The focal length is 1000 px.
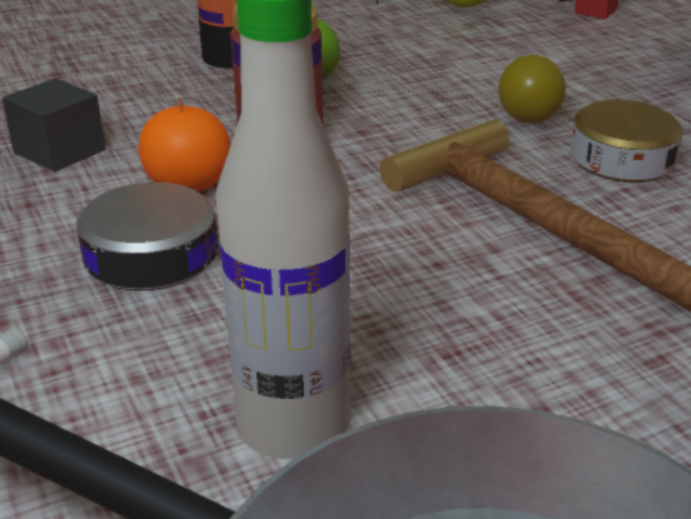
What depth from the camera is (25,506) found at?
1.603ft

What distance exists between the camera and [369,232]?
2.285 ft

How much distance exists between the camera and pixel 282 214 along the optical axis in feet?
1.43

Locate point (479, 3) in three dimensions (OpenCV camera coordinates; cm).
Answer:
(14.6, -27.7, 108.1)

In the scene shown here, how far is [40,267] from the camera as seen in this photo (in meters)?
0.66

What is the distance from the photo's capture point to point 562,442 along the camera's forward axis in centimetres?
46.6

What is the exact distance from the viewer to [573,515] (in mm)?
464

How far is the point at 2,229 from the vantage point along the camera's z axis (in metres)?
0.70

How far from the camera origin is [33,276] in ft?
2.14

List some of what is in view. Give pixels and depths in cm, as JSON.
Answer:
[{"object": "can", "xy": [626, 141], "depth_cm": 73.8}, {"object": "bottle", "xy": [283, 236], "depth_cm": 44.0}, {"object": "ball", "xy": [531, 89], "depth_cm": 80.7}]

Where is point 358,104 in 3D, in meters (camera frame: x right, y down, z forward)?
(0.011, -0.134, 0.875)
